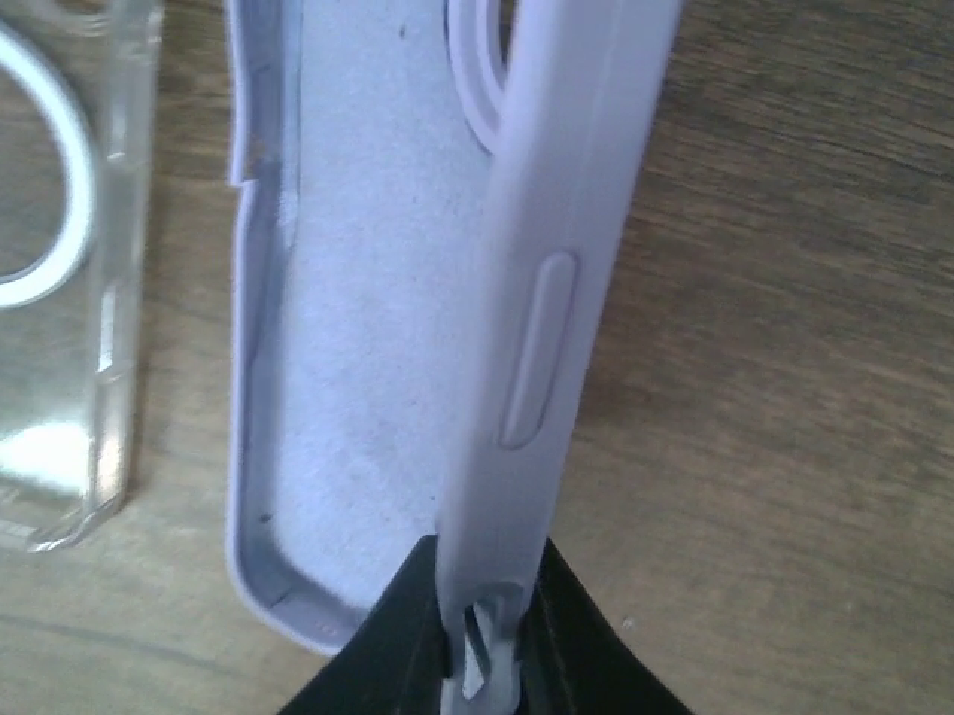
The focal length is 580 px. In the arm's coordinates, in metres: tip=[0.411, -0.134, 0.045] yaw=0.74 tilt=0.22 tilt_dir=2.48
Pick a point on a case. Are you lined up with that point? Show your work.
Case: pixel (78, 63)
Going straight down, the gripper lands at: (483, 567)
Offset right in the picture ≈ -0.077 m
Offset up in the picture ≈ 0.084 m
Picture right, in the arm's axes = (cos(yaw), sin(yaw)) = (cos(0.74), sin(0.74)) = (0.738, 0.674)
Picture up, in the arm's axes = (-sin(yaw), cos(yaw)) = (-0.674, 0.738)
Move = offset right · picture right + offset up · picture up = -0.077 · (0.738, 0.674) + 0.084 · (-0.674, 0.738) = (-0.113, 0.010) m
Target = tip + move = (0.411, -0.134) + (-0.113, 0.010) = (0.298, -0.124) m
Length of the move = √((-0.113)² + 0.010²) = 0.113 m
Lined up (within 0.02 m)? 0.113 ≥ 0.02, so no
